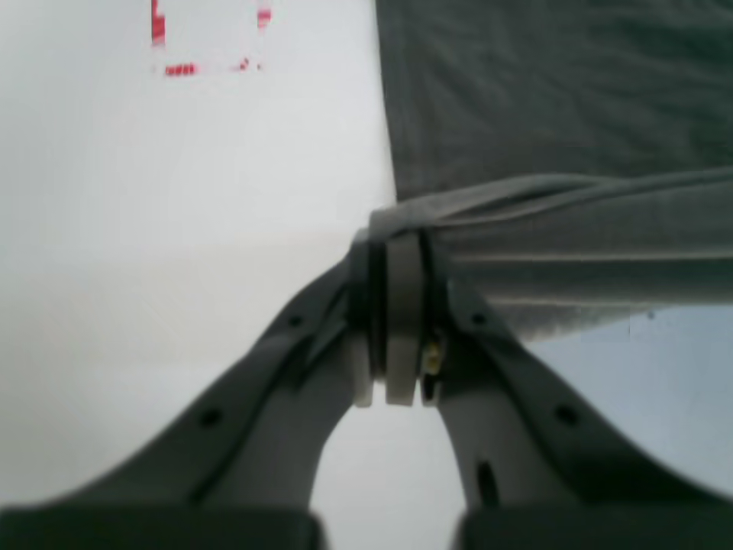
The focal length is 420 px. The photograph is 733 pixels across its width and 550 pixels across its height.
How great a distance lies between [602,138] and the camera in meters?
0.23

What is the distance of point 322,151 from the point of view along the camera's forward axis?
0.27m

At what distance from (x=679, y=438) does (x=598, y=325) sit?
0.232 ft

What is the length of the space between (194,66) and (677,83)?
30.4cm

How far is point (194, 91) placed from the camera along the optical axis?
293mm

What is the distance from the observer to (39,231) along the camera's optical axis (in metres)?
0.30

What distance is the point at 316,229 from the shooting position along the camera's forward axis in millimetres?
262

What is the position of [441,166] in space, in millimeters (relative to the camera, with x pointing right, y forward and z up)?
(46, 248, 65)

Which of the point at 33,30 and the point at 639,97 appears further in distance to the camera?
the point at 33,30

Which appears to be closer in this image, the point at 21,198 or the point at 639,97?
the point at 639,97

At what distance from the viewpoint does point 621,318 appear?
0.659ft

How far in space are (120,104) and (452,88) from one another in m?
0.23

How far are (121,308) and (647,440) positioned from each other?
322mm

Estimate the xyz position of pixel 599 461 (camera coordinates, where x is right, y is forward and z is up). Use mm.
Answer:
(31, 52, -25)

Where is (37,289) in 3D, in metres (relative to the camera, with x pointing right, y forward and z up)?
(-0.226, 0.299, -0.010)

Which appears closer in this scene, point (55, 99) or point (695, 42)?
point (695, 42)

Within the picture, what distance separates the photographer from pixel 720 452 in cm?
19.3

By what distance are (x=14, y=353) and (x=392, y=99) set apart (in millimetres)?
308

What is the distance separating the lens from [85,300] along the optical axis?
0.29 m

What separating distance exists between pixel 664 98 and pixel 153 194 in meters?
0.32

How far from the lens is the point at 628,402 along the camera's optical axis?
206 mm
